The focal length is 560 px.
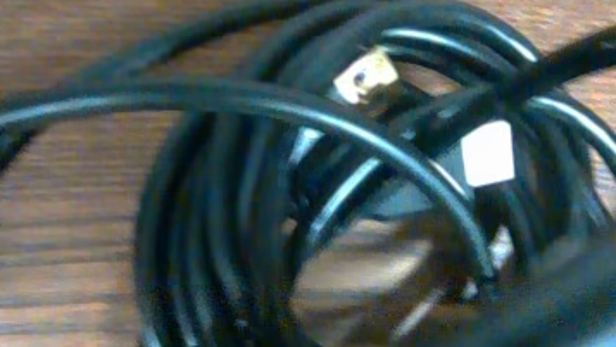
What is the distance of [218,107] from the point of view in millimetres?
98

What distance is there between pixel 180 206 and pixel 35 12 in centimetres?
5.6

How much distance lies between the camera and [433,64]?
0.425 ft

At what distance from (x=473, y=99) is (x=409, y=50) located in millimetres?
18

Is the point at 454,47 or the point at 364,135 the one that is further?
the point at 454,47

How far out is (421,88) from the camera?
136 millimetres

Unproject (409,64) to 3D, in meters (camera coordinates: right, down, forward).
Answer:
(0.025, -0.026, 0.134)

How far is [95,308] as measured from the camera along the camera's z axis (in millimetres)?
129

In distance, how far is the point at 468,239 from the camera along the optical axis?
11.8cm

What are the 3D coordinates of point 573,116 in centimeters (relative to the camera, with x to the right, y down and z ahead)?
(6.0, -1.3, 12.4)

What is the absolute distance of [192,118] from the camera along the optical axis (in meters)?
0.115

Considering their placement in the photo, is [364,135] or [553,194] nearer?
[364,135]

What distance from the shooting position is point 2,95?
12.6cm

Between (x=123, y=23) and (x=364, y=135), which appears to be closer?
(x=364, y=135)

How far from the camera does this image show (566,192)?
5.05 inches

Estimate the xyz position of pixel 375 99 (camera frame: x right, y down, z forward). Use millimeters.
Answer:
(15, -16, 122)

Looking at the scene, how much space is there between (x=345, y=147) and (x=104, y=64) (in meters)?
0.057

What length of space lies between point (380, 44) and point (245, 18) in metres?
0.032

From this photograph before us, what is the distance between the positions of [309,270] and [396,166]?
44 millimetres

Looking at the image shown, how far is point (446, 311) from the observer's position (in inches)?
5.58

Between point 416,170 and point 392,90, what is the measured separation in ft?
0.082
